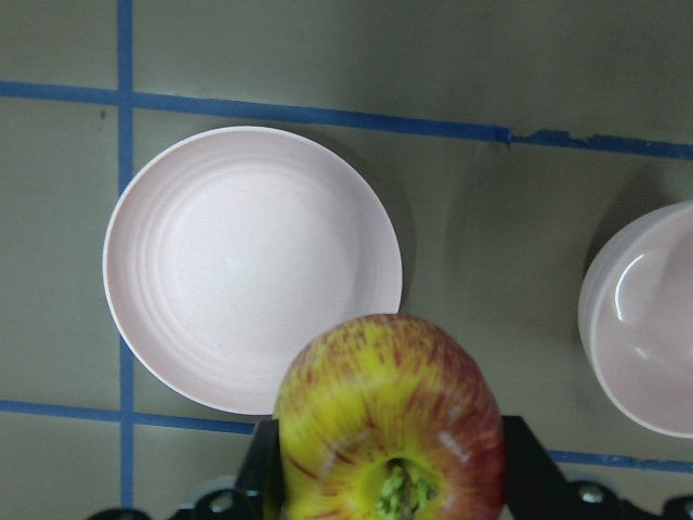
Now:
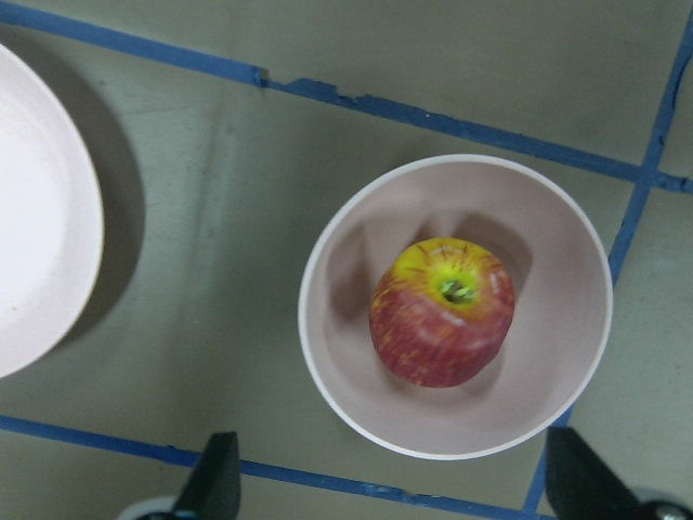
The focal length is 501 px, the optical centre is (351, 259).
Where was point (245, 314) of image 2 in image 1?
[497, 327]
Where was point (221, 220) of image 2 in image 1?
[476, 253]
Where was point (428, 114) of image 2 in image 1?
[648, 144]
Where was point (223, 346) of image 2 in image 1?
[480, 354]
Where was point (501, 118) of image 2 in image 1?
out of view
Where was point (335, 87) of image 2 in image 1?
[568, 133]
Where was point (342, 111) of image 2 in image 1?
[575, 151]
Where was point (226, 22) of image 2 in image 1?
[476, 94]
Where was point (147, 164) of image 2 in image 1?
[416, 216]
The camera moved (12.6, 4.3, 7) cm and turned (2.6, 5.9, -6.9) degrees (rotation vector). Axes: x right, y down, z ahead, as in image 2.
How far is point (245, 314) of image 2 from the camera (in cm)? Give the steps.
In image 1: (497, 327)
Lens distortion: small
Corrected for the turn = (497, 327) rotated by (-2.6, -5.9, 6.9) degrees = (433, 362)
Disparity in x = 433 − 245 = 188 px
Pixels from centre = 433 − 351 = 82 px
Depth = (focal length × move right − pixels from centre × move ahead) ÷ disparity = (501 × 12.6 − 82 × 7) ÷ 188 = (6312.6 − 574) ÷ 188 = 5738.6 ÷ 188 = 30.5 cm
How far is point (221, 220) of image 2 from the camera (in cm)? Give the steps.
In image 1: (476, 253)
Lens distortion: small
Corrected for the turn = (476, 253) rotated by (-2.6, -5.9, 6.9) degrees = (421, 287)
Disparity in x = 421 − 221 = 200 px
Pixels from centre = 421 − 351 = 70 px
Depth = (focal length × move right − pixels from centre × move ahead) ÷ disparity = (501 × 12.6 − 70 × 7) ÷ 200 = (6312.6 − 490) ÷ 200 = 5822.6 ÷ 200 = 29.1 cm
